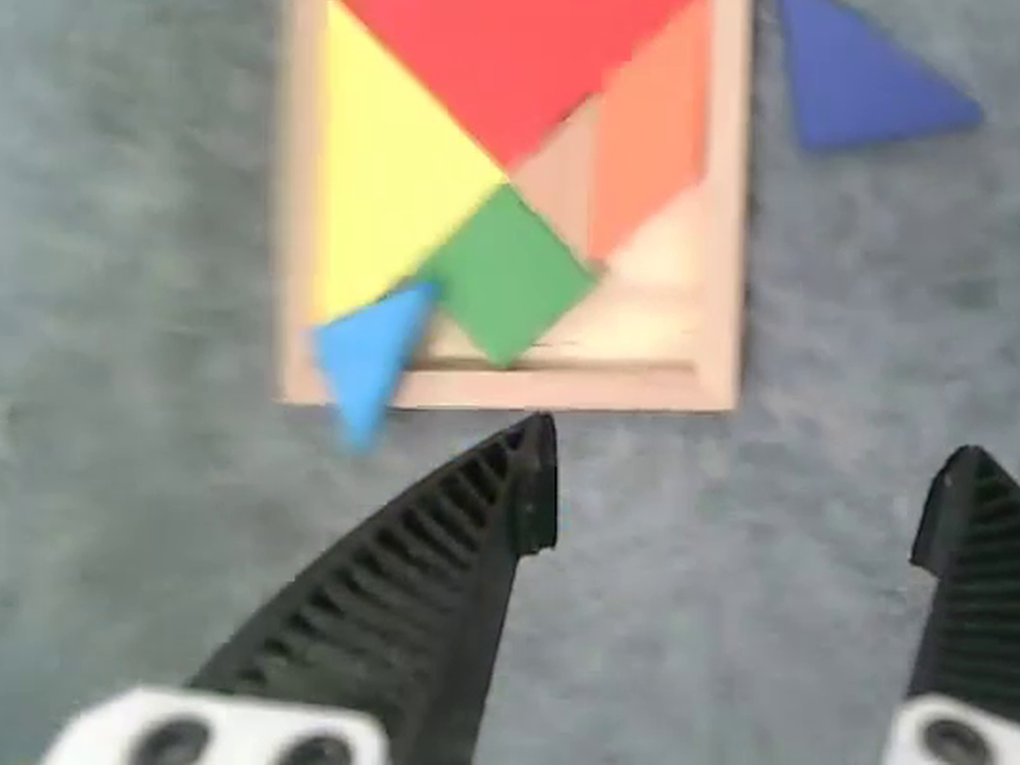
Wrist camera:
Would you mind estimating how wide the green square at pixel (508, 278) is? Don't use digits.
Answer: four centimetres
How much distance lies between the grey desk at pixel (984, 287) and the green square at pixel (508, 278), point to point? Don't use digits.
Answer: thirteen centimetres
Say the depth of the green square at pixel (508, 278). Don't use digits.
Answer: twenty-five centimetres
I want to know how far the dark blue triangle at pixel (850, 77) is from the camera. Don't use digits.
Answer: twenty-three centimetres
